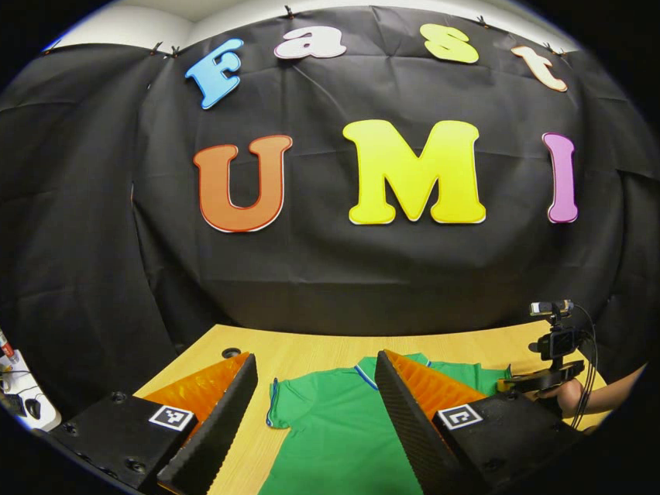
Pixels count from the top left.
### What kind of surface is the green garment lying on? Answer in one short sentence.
It is lying on a light wooden tabletop.

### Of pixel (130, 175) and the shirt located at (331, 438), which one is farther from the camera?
Pixel (130, 175), by depth.

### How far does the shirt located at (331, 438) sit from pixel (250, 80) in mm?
roughly 1016 mm

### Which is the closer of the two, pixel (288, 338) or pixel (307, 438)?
I'd say pixel (307, 438).

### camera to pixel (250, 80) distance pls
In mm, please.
I'd say 581 mm.

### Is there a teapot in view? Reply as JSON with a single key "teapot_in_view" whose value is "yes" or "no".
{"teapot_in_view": "no"}

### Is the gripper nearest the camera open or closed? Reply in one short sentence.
The gripper is open, with a gap between its two fingers.

